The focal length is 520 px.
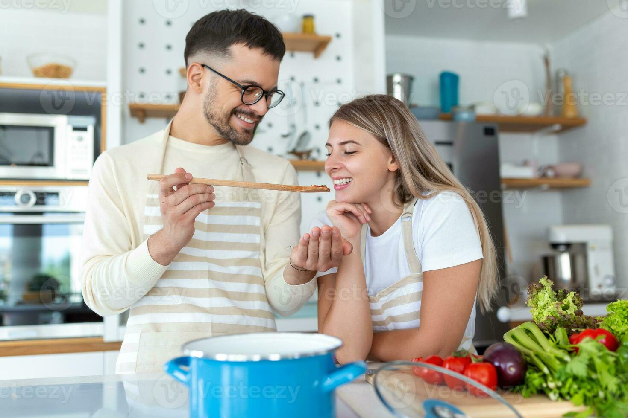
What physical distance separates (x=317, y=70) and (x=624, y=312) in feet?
7.98

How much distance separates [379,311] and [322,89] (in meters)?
1.91

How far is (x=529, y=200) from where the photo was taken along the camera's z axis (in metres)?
3.67

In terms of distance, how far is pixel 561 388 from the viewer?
640 millimetres

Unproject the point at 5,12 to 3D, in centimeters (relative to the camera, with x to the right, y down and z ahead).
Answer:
(-167, -107, 281)

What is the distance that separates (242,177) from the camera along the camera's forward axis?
1.46 meters

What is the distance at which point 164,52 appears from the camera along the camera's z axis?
110 inches

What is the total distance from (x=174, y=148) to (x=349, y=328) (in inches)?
26.8

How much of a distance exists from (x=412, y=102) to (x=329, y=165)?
89.5 inches

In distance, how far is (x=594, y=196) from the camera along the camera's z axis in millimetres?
3463

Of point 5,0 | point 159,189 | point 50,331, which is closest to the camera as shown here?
point 159,189

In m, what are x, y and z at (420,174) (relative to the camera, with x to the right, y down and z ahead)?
(0.29, -0.09, 1.41)

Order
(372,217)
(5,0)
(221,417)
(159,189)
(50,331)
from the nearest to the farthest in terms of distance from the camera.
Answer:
1. (221,417)
2. (159,189)
3. (372,217)
4. (50,331)
5. (5,0)

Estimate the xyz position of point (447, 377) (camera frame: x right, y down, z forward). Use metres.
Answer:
(0.15, 0.19, 0.58)

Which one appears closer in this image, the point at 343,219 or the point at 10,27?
the point at 343,219

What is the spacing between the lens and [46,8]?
9.32 ft

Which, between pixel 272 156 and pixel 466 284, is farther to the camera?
pixel 272 156

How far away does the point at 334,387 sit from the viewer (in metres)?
0.48

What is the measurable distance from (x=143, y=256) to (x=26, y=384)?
14.1 inches

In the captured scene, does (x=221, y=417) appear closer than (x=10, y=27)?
Yes

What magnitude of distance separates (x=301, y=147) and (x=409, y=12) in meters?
1.17

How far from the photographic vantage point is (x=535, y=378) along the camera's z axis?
67 cm

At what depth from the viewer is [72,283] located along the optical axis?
7.65 feet
